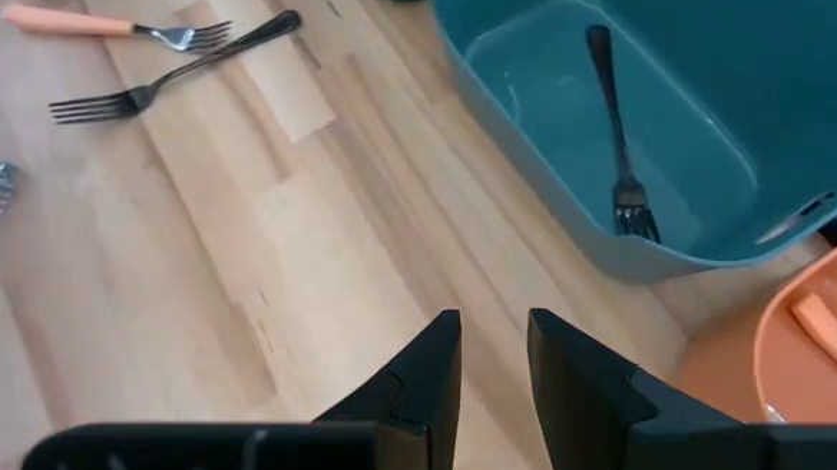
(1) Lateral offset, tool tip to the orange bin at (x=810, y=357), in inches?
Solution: right by 8.8
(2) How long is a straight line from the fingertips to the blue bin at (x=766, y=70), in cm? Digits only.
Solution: 31.2
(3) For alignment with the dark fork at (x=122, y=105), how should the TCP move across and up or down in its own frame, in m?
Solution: left by 0.284, then up by 0.031
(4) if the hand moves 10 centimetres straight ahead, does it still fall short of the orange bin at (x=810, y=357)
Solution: Yes
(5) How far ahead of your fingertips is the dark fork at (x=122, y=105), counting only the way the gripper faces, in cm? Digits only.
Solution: 29.8
